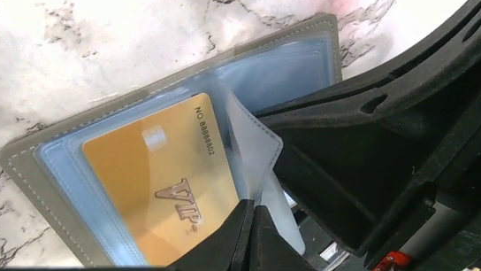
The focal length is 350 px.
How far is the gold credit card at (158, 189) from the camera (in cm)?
16.0
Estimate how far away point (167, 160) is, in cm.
15.6
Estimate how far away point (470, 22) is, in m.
0.092
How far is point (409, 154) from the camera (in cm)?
11.7
